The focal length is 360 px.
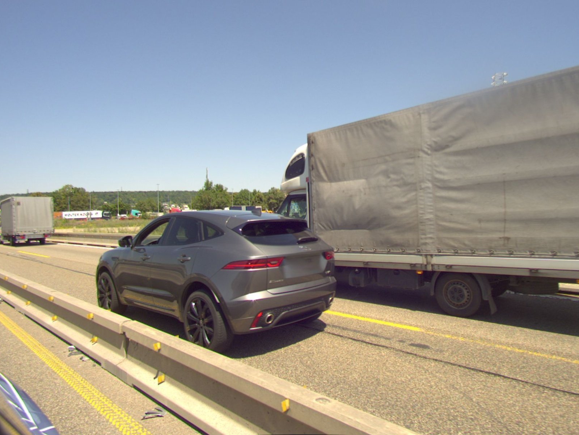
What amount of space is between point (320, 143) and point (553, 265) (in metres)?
4.32

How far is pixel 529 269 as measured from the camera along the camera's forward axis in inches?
179

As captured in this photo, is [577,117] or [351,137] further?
[351,137]

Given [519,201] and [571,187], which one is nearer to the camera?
[571,187]

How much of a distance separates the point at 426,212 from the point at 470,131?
1.27 metres

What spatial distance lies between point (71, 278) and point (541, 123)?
1103 cm

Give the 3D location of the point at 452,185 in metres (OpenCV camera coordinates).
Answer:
(2.38, -0.45, 5.14)

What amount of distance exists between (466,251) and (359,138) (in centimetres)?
251

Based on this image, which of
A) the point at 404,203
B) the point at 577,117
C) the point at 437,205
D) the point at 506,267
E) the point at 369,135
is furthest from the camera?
the point at 369,135

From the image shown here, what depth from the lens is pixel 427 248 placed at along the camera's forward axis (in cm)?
543

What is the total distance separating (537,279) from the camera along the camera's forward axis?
5055mm

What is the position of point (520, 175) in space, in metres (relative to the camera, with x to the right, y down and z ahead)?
(3.03, -0.54, 4.58)

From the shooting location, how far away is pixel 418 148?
5.54m

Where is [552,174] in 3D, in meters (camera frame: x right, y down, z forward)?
(3.30, -0.52, 4.37)

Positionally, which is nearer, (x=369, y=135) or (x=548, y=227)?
(x=548, y=227)

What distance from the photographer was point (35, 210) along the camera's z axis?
24794 millimetres

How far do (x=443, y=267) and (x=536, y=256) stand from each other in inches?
46.7

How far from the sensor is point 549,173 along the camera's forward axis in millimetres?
4413

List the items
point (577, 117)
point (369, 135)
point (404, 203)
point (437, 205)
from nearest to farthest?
1. point (577, 117)
2. point (437, 205)
3. point (404, 203)
4. point (369, 135)

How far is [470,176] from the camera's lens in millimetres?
4973

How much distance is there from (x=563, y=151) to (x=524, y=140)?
45cm

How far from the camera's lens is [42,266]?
13.2 metres

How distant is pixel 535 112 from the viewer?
14.8 feet
